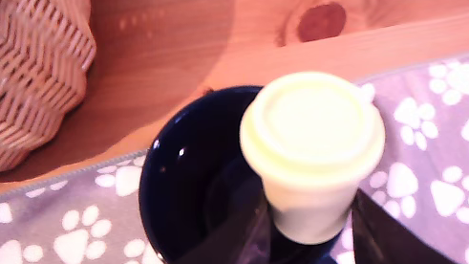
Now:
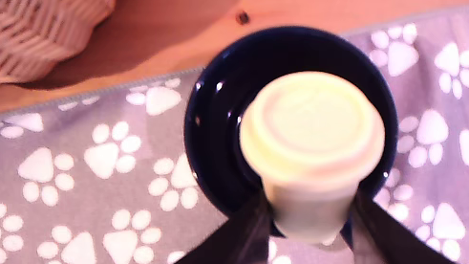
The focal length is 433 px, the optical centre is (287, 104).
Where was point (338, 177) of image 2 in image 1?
moved
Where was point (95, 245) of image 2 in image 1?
out of view
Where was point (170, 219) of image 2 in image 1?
out of view
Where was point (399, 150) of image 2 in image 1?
hidden
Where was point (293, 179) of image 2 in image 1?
moved
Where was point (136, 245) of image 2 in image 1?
out of view
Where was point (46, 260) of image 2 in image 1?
out of view
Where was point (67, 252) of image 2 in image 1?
out of view
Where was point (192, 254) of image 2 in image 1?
on the gripper
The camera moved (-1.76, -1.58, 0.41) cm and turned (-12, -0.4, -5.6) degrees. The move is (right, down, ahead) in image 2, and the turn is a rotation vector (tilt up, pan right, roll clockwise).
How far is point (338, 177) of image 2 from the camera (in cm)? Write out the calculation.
Same point in image 1: it moved, so can't triangulate
Depth by eye ≈ 9.2 cm
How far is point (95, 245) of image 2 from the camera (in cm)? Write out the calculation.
Same point in image 1: out of view, so can't triangulate
Depth by eye ≈ 23.7 cm
